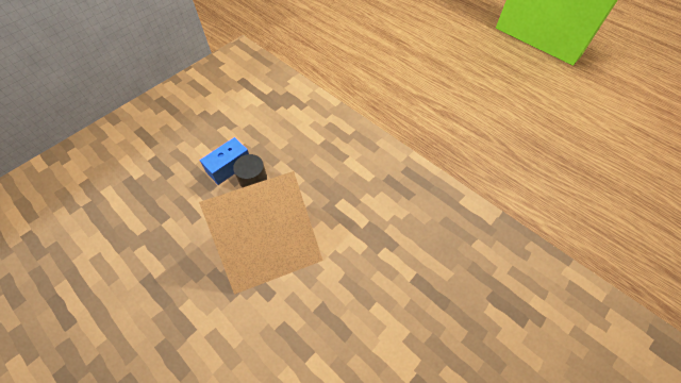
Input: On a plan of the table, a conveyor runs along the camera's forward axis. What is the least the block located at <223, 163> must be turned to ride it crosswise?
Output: Approx. 44°
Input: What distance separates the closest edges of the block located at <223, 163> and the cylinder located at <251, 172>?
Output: Approx. 0.2 in
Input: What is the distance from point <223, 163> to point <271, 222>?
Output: Approx. 6.2 in
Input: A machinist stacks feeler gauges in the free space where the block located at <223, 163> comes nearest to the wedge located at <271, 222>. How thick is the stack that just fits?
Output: Approx. 3.5 in
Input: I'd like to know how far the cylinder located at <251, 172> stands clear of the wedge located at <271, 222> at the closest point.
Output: Approx. 2.1 in
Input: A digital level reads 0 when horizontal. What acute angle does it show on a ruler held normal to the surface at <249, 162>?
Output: Approx. 90°
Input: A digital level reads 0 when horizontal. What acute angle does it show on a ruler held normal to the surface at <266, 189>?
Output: Approx. 49°
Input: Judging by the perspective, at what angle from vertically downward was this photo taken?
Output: Approx. 32°
